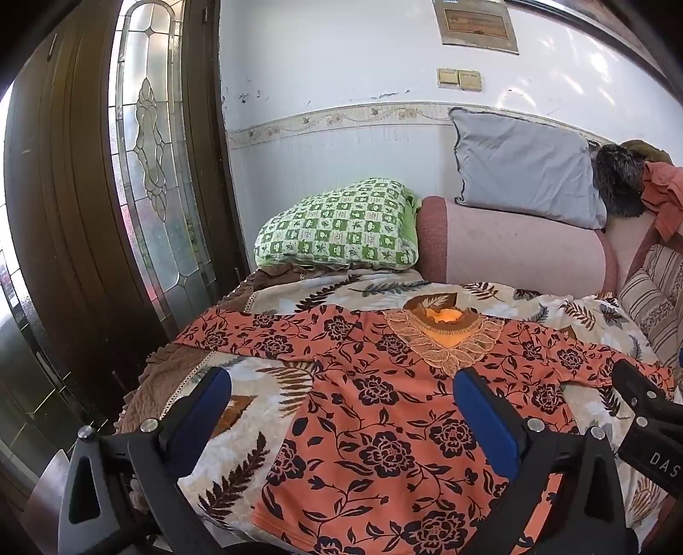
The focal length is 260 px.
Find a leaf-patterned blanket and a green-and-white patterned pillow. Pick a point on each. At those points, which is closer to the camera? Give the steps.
Leaf-patterned blanket: pixel (226, 480), depth: about 27.4 cm
Green-and-white patterned pillow: pixel (363, 224), depth: about 73.5 cm
Depths: 27.4 < 73.5
Closer: leaf-patterned blanket
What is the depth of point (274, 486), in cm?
26.1
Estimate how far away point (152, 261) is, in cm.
77.7
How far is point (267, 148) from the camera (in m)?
1.053
